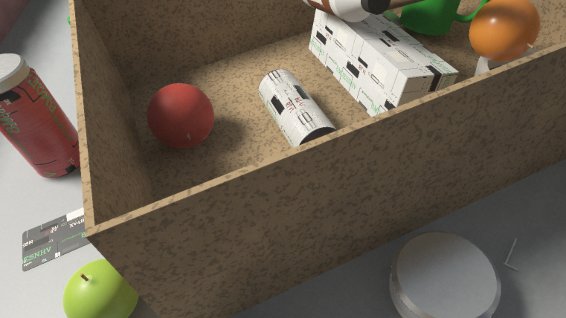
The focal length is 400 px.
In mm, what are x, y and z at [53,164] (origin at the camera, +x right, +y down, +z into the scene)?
(-274, 6, 483)

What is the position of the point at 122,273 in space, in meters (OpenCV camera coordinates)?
(-0.102, 0.073, 0.258)

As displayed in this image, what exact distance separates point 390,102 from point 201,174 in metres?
0.232

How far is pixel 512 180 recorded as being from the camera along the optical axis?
40.5 centimetres

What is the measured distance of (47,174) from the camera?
0.494m

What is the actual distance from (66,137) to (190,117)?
0.155 m

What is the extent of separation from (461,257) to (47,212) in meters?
0.443

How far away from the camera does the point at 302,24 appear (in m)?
0.647

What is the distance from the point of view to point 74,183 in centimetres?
49.5

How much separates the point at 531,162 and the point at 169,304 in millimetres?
363

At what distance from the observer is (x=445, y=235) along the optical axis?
34.4 centimetres

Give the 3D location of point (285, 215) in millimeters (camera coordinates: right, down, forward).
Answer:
(2, 41, 287)

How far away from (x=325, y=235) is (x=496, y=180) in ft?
0.631

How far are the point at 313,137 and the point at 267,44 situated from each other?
0.928 feet

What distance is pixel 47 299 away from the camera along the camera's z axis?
39.4 centimetres

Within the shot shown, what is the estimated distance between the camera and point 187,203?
0.239m

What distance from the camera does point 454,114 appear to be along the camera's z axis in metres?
0.286

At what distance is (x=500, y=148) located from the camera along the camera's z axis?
34.9 cm
